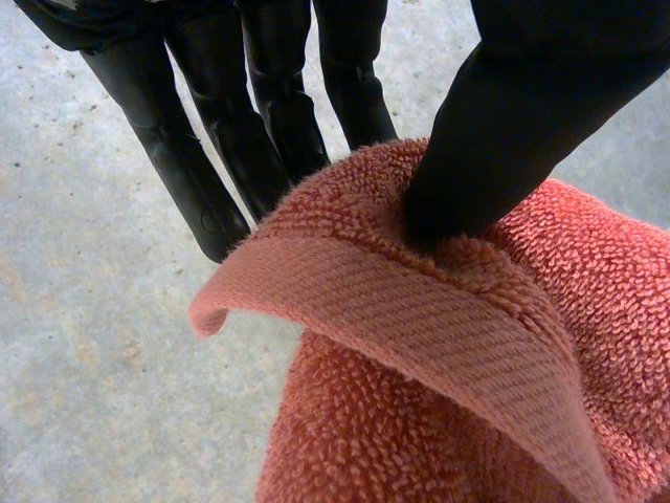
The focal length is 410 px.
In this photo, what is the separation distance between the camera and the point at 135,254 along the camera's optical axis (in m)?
0.65

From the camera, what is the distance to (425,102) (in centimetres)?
85.3

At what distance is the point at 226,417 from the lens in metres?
0.65

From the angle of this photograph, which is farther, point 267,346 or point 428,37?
point 428,37

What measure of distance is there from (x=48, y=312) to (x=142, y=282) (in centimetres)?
13.5

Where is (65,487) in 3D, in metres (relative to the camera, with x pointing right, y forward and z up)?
(-0.385, 0.580, -0.331)

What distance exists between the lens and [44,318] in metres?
0.60

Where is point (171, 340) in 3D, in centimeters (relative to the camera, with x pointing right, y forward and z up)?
(-26.0, 64.7, -13.4)

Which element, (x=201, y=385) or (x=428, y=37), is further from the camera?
(x=428, y=37)

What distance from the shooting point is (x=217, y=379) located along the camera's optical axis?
25.90 inches

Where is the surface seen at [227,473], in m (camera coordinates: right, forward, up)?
(-0.170, 0.642, -0.343)

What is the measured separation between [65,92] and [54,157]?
0.11 m

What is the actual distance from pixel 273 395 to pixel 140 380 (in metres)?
0.21

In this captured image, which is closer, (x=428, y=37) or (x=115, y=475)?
(x=115, y=475)

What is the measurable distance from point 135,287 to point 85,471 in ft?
0.89

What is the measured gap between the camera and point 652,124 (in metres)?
1.04

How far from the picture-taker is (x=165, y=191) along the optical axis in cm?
67.7

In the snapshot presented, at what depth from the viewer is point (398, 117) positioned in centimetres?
82.9

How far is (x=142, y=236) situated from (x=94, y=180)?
0.12 meters

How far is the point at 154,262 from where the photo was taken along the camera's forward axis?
25.85 inches

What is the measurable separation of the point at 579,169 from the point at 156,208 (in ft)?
2.99
